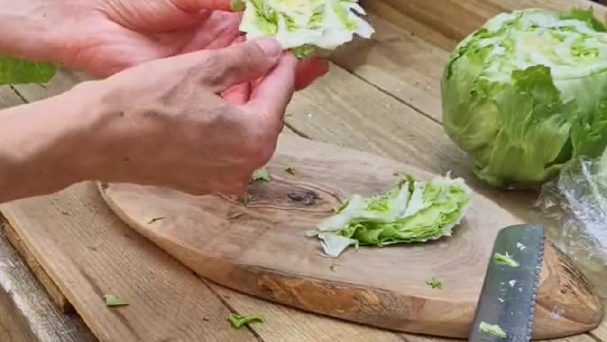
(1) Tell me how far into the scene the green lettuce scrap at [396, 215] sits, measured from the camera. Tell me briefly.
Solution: About 105.8 cm.
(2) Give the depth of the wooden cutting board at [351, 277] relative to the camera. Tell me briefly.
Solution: About 100.3 cm from the camera.
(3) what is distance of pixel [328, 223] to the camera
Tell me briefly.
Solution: 105.6 cm or so.
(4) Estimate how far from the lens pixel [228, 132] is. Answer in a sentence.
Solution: That's 95.5 cm.
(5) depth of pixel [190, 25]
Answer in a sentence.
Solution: That's 112.7 cm.
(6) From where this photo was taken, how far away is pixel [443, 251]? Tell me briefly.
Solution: Estimated at 104.6 cm.
